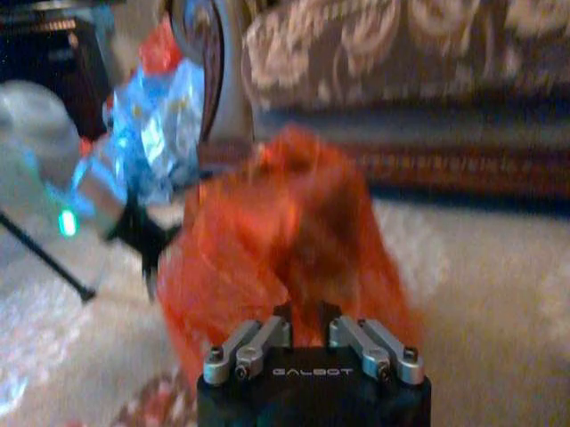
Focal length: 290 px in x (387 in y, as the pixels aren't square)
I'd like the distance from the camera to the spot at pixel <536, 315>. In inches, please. Around 20.3 in.
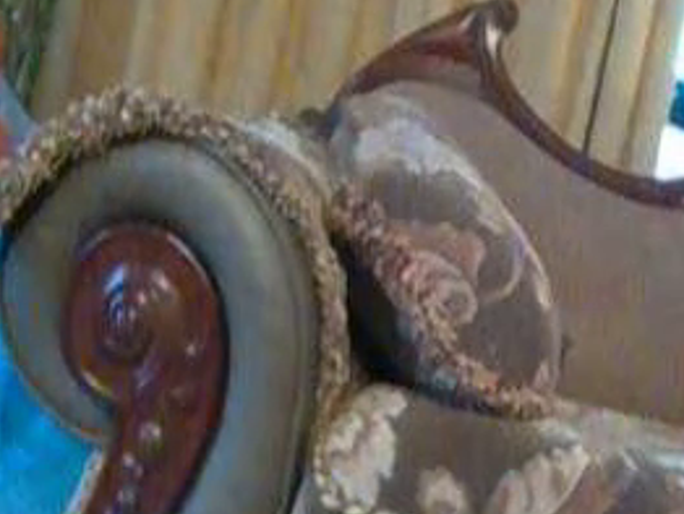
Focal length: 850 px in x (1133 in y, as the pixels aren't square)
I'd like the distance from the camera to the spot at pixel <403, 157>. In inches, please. Around 38.7 in.
